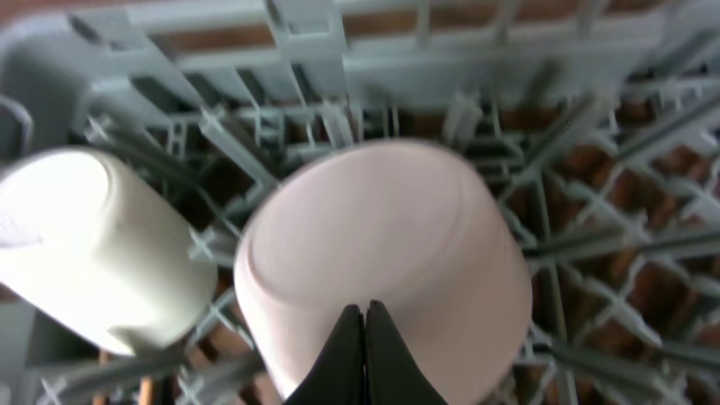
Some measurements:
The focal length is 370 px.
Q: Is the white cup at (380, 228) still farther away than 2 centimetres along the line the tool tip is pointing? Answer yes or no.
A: yes
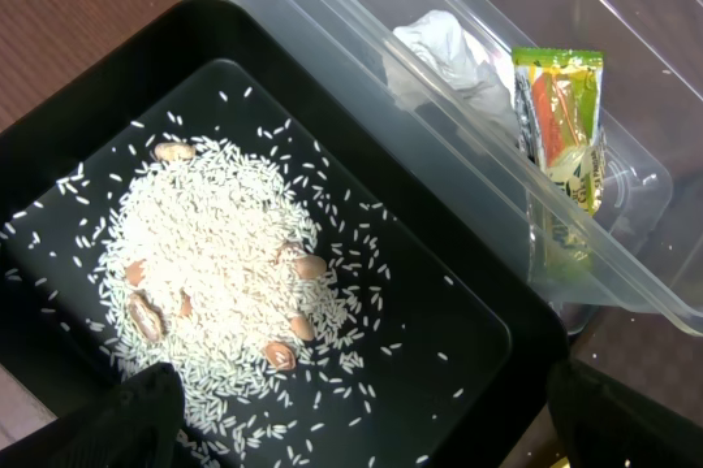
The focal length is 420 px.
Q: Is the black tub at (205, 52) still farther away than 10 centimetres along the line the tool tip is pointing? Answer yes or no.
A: yes
